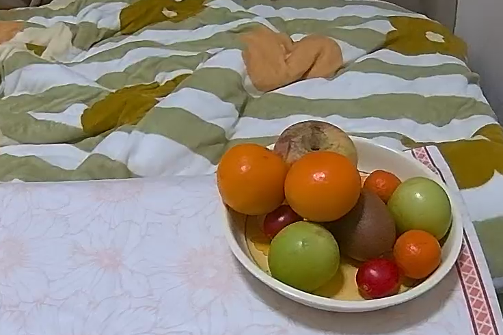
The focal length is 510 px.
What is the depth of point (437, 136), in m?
0.829
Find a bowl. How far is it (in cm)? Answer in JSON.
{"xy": [373, 156], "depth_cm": 47.0}
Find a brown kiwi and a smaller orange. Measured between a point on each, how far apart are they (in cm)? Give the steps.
Brown kiwi: at (365, 234), depth ≈ 38.3 cm
Smaller orange: at (415, 249), depth ≈ 36.8 cm
Difference across the image ≈ 3.7 cm
Depth difference = 38.3 - 36.8 = 1.5 cm
Distance = sqrt(difference across the image^2 + depth difference^2) = sqrt(3.7^2 + 1.5^2) = 4.0 cm
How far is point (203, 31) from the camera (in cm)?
110.9
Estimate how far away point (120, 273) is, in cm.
41.0
